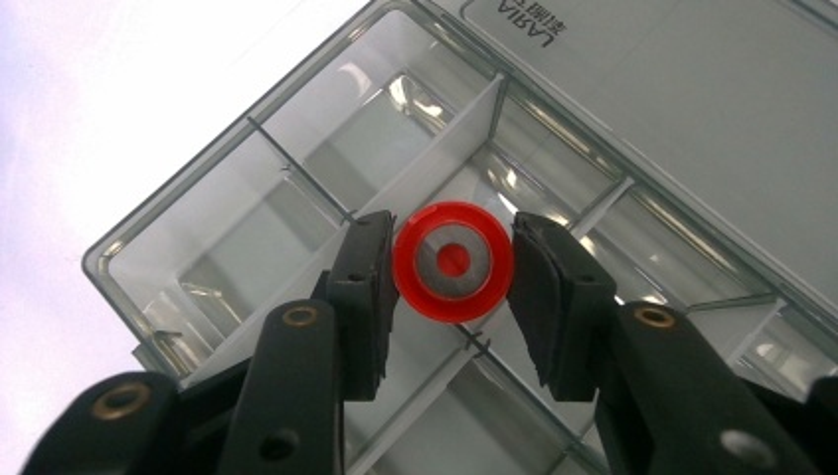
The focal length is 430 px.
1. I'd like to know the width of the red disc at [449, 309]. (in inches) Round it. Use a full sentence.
The span of the red disc at [449, 309] from edge to edge is 1 in.
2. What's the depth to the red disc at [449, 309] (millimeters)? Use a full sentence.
The red disc at [449, 309] has a depth from the camera of 90 mm.
